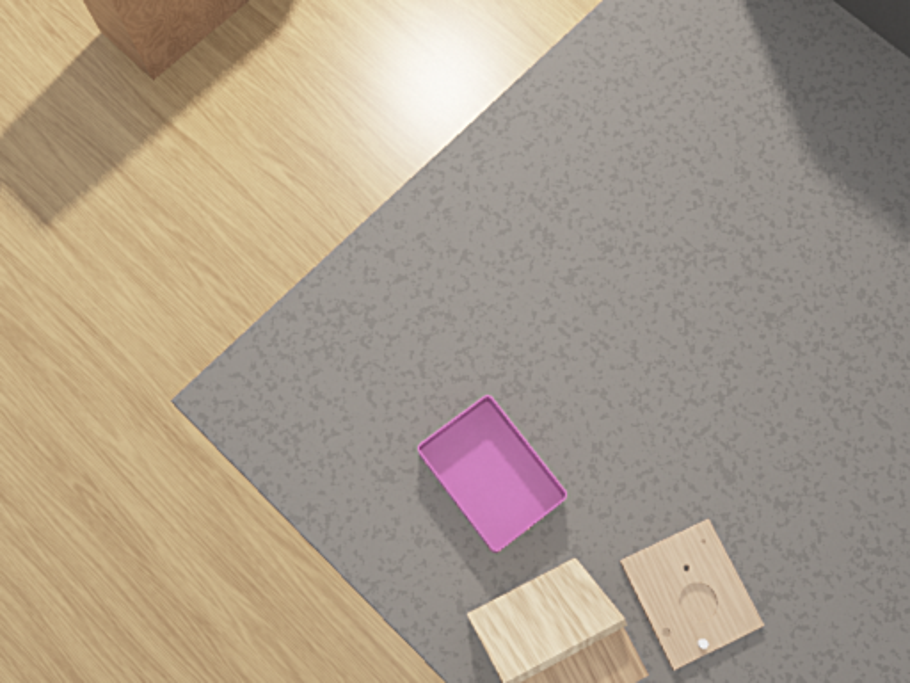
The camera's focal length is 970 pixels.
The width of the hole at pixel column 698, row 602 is 4.2 centimetres.
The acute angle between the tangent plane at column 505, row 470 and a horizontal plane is 0 degrees.
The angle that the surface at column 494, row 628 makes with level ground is 54 degrees.
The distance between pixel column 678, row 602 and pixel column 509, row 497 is 21.3 centimetres.
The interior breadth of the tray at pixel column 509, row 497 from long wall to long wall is 9.9 centimetres.
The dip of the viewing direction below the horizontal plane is 73 degrees.
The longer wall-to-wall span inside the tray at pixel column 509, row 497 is 14.1 centimetres.
